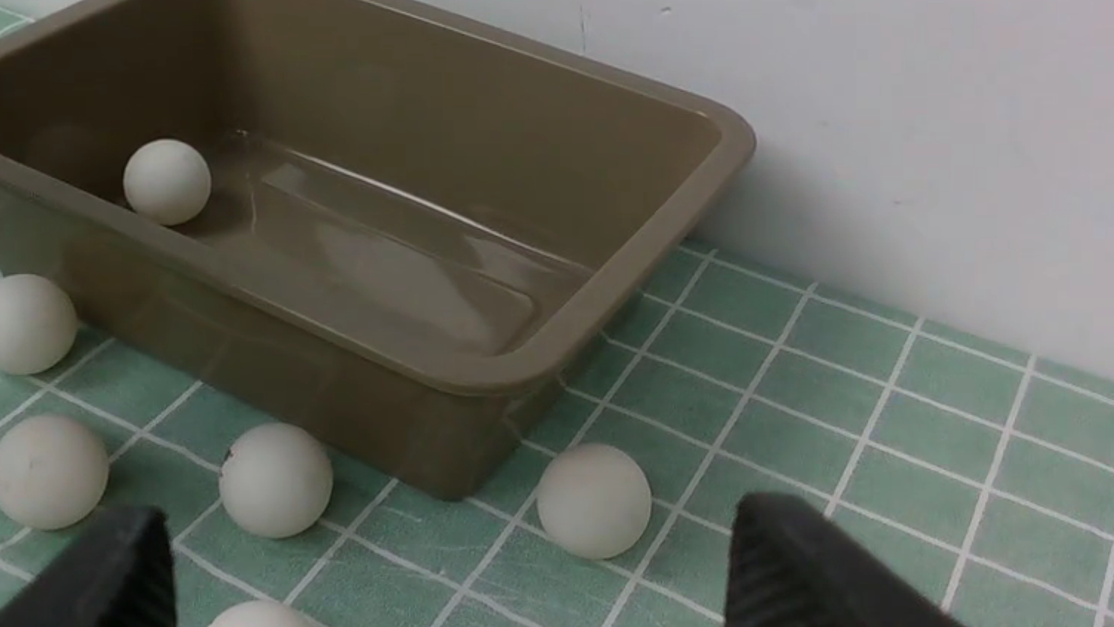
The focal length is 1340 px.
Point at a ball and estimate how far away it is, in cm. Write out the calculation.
Position in the image: (49, 454)
Endpoints: (22, 525), (74, 421)
Apparent span = √((74 - 22)² + (525 - 421)²) = 116 px
Actual span ≈ 4.0 cm
Depth = focal length · actual span / apparent span = 1340 · 4.0 / 116 = 46.2 cm
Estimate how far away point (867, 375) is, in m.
0.601
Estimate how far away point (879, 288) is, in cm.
64.8
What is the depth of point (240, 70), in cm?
72.4
